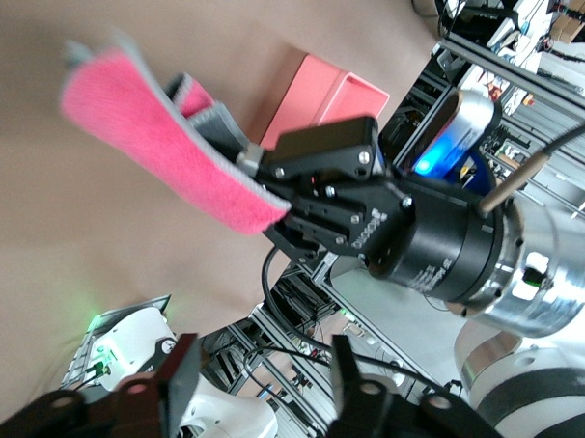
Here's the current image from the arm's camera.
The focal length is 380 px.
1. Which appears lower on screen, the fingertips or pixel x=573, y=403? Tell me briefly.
In the photo, pixel x=573, y=403 appears lower than the fingertips.
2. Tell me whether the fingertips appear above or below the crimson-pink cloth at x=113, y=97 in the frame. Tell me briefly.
In the frame, the fingertips are below the crimson-pink cloth at x=113, y=97.
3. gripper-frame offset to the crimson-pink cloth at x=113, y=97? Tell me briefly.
About 8.8 centimeters to the left, 12.1 centimeters up and 5.4 centimeters forward.
